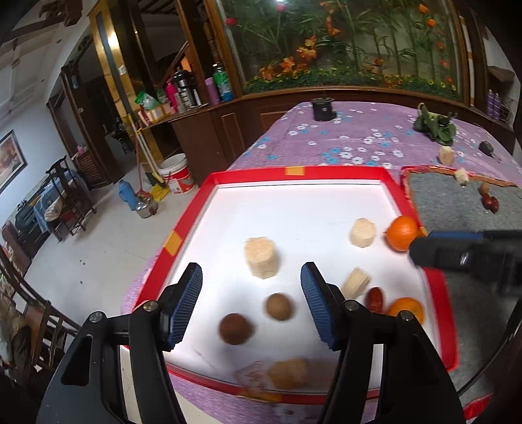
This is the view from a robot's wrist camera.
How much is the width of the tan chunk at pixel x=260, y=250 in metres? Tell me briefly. The real width of the tan chunk at pixel x=260, y=250 is roughly 0.025 metres.
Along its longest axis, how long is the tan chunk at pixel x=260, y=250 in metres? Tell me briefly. The longest visible dimension of the tan chunk at pixel x=260, y=250 is 0.037 metres.
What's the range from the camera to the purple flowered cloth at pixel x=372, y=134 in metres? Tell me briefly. The distance from the camera to the purple flowered cloth at pixel x=372, y=134 is 0.382 metres.
